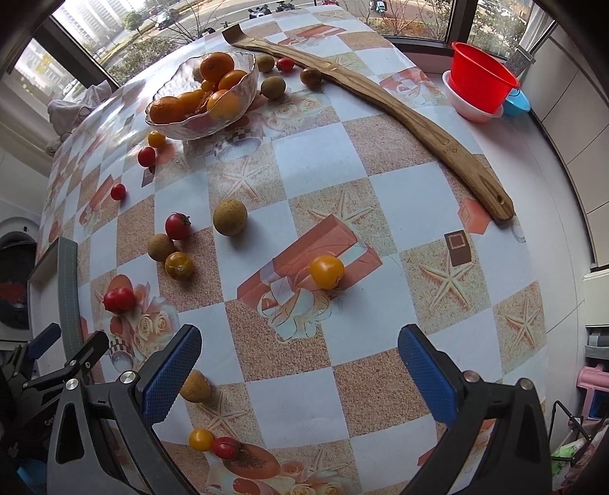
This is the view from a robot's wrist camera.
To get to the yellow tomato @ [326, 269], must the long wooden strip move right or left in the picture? Left.
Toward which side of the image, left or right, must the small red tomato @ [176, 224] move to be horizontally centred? Right.
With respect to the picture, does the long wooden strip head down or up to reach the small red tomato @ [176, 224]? Down.
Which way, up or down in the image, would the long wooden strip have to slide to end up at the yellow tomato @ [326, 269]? Down.
